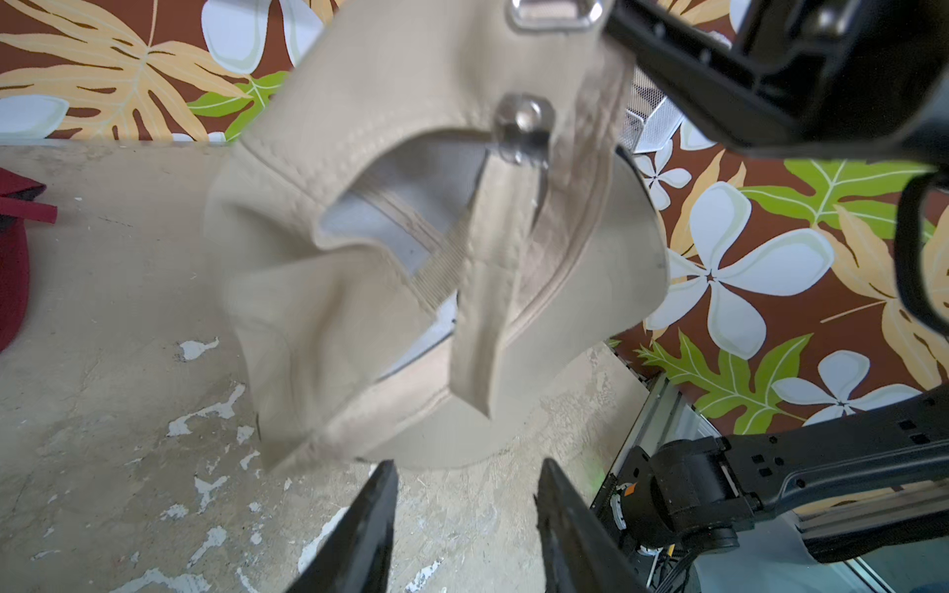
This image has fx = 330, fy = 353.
left-right and up-down from the gripper axis to the metal buckle at <524, 128> (inches; count left and up as positive): -1, 3
the metal buckle at <524, 128> camera range (inches): 4
